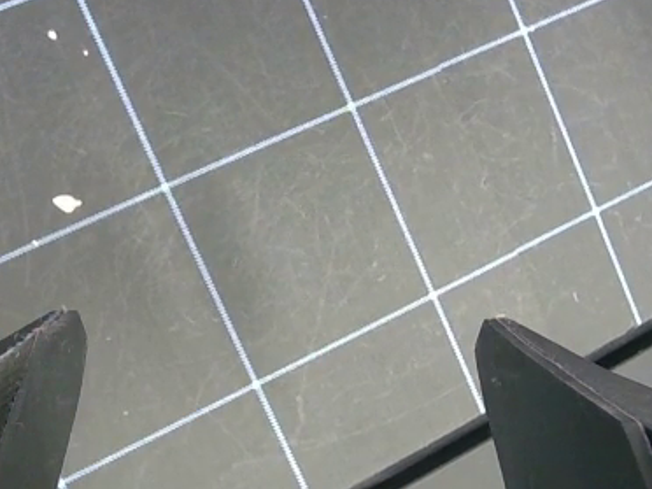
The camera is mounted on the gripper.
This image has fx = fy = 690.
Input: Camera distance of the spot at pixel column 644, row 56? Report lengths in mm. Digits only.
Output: 403
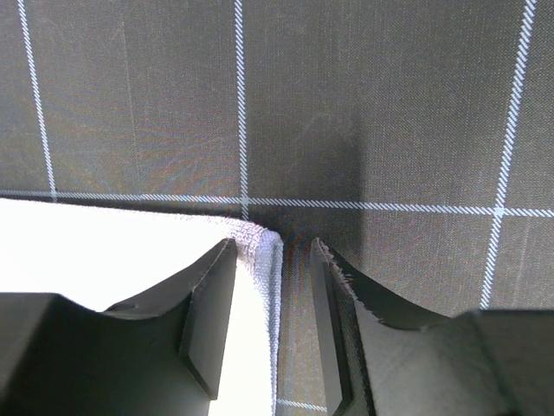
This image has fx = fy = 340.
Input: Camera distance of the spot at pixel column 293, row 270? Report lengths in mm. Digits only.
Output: 158
